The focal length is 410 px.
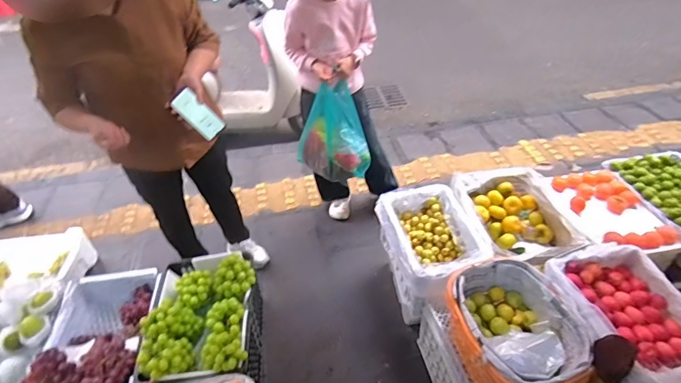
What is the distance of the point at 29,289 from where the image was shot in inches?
62.52

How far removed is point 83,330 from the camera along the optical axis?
1.605 metres

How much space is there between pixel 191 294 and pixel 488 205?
3.935 feet

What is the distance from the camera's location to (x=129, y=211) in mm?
2442

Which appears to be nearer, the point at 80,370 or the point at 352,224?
the point at 80,370

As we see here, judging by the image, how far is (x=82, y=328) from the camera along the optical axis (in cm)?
160.0

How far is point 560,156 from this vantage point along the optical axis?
8.034 ft

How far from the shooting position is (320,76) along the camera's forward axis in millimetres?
1636

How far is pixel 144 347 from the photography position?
1.321 m

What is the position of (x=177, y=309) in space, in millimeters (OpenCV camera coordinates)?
(-569, 411, 1426)

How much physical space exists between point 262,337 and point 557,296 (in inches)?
42.48

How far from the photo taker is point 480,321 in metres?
1.218

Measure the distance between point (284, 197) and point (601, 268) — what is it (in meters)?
1.571

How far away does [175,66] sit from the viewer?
4.023ft

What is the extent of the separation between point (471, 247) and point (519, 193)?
0.348 meters

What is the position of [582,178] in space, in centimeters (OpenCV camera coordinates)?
(93.9, -5.0, 158.5)

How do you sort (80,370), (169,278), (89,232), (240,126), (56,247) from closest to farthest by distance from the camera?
(80,370) → (169,278) → (56,247) → (89,232) → (240,126)

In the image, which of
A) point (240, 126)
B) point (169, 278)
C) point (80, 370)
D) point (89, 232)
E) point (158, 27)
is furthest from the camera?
point (240, 126)

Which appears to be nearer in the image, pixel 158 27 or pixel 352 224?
pixel 158 27

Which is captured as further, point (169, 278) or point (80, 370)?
point (169, 278)

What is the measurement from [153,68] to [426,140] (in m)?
1.832

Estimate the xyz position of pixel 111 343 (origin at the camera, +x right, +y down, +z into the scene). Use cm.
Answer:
(-77.3, 51.3, 137.6)

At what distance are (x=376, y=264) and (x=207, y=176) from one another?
2.760 feet
